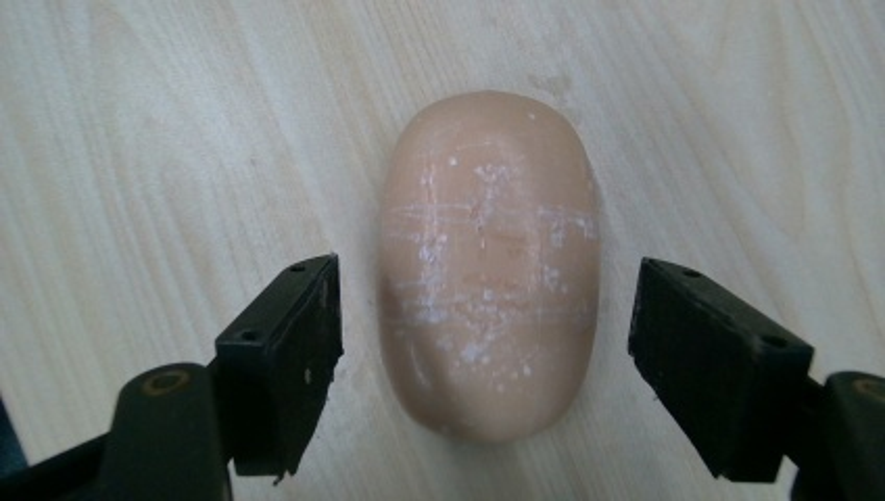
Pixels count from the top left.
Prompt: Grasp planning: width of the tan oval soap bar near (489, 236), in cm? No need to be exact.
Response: 5 centimeters

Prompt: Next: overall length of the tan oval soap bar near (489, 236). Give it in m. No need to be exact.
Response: 0.09 meters

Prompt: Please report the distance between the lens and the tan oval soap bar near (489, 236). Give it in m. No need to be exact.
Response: 0.11 meters

